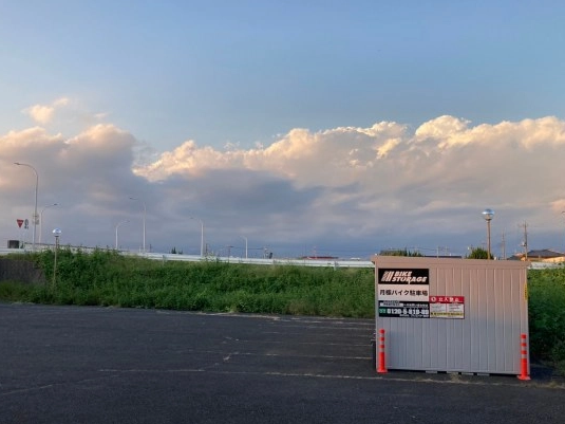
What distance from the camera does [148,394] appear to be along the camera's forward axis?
1020 cm

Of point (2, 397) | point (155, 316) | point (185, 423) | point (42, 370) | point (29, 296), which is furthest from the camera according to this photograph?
point (29, 296)

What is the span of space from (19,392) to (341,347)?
9845 mm

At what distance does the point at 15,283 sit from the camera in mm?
40179

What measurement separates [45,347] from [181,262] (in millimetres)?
30809

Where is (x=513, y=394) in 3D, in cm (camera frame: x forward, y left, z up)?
(1110, -442, -349)

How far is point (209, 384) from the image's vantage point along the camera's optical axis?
37.1 ft

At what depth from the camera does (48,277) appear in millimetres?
42622

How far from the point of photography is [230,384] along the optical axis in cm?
1137

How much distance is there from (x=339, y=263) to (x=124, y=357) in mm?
33888

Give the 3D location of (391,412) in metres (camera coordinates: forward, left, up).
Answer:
(9.26, -1.73, -3.20)

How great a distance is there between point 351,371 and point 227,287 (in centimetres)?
2743

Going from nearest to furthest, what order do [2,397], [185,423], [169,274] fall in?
[185,423] < [2,397] < [169,274]

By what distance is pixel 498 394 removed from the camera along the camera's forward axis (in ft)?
36.3

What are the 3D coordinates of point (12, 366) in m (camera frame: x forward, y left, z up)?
(12.90, 5.99, -3.42)

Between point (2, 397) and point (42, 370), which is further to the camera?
point (42, 370)

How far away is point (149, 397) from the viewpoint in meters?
10.0

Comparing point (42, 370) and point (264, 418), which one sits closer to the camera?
point (264, 418)

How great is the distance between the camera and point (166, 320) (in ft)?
81.3

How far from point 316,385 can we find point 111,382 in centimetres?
402

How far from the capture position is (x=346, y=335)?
822 inches

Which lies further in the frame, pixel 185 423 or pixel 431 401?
pixel 431 401

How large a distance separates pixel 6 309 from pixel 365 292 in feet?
63.2
